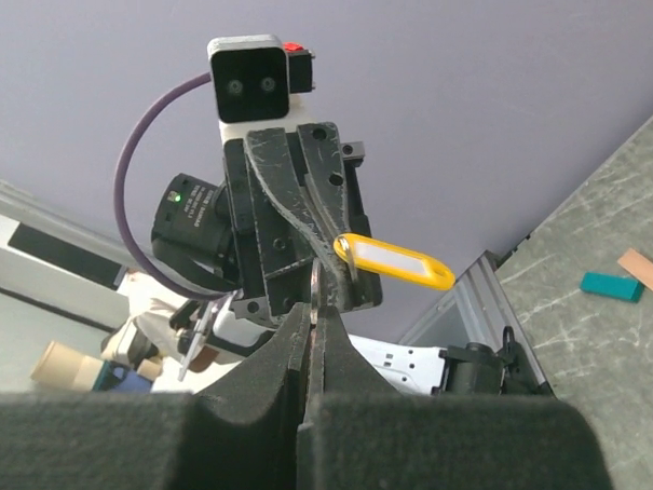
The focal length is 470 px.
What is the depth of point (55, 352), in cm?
265.4
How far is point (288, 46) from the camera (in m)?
0.268
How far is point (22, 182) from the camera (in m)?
0.720
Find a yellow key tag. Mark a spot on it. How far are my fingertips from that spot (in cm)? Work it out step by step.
Where the fingertips would meet: at (316, 312), depth: about 14.9 cm
Yellow key tag: at (397, 262), depth: about 17.1 cm
Ahead = object depth - fingertip depth = 17.1 - 14.9 = 2.2 cm
Right of the fingertips: about 2.9 cm
Down from the fingertips: about -1.5 cm
Straight-line distance = sqrt(ahead^2 + right^2 + down^2) = sqrt(2.2^2 + 2.9^2 + (-1.5)^2) = 3.9 cm
